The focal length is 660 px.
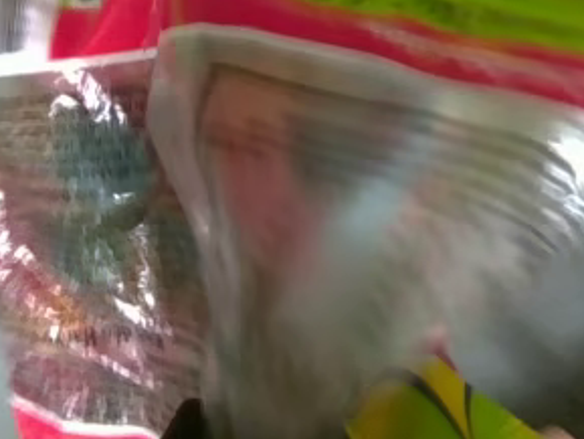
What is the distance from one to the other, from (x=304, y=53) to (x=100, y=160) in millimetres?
42

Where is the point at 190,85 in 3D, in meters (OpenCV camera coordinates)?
(-0.018, -0.023, 0.114)

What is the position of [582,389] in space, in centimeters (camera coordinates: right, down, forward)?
(7.8, 4.5, 18.3)

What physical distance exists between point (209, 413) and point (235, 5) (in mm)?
68

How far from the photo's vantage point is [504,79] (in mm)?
127

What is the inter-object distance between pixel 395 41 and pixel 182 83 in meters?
0.039

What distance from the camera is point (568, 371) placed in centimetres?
18.0

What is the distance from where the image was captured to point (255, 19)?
0.113 m

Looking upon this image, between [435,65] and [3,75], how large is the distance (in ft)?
0.257

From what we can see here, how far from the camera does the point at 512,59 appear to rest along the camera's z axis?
0.412ft

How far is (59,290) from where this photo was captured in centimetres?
13.0

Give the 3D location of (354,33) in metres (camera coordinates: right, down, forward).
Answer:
(0.011, -0.033, 0.118)

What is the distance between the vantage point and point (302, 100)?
12.0 cm

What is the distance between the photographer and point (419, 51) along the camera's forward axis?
12.1 cm

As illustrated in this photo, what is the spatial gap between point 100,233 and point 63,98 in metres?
0.027

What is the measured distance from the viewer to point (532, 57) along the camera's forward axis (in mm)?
125

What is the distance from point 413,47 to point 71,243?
75 mm

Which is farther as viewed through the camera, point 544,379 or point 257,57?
point 544,379

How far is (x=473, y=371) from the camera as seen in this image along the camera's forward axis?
176mm
